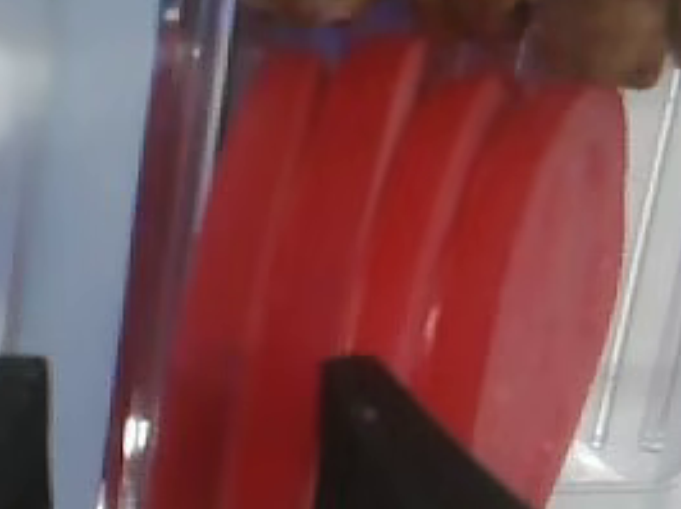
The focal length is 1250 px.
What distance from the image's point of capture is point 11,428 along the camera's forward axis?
0.098 meters

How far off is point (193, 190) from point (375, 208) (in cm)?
2.2

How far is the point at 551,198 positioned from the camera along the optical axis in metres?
0.169

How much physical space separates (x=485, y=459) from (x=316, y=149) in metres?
0.048

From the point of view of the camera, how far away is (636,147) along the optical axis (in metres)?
0.226

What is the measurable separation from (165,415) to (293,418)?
0.045 ft

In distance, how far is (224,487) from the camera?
0.131 metres

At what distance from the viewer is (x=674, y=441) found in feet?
0.824

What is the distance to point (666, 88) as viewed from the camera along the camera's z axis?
0.740ft

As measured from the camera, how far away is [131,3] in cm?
17.5

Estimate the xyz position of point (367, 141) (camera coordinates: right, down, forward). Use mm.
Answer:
(3, -13, 140)

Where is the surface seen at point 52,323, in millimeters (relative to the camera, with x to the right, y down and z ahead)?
(-43, 11, 186)

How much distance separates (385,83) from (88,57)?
0.051 meters

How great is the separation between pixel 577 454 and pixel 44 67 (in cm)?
12.6

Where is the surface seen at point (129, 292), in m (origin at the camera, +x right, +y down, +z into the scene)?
(-0.032, 0.006, 0.186)

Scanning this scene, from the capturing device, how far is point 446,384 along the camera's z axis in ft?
0.495

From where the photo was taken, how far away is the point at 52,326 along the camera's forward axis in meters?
0.186
